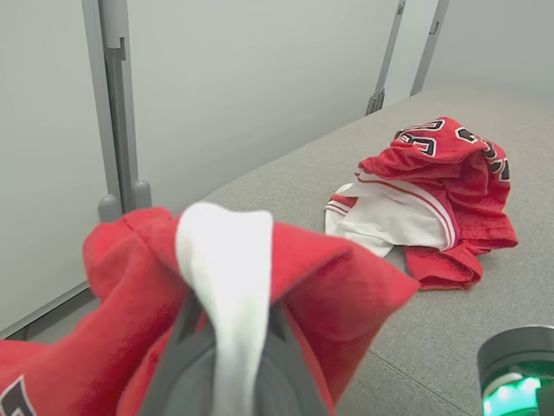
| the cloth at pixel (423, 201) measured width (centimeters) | 18 |
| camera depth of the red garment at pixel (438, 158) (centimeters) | 41 |
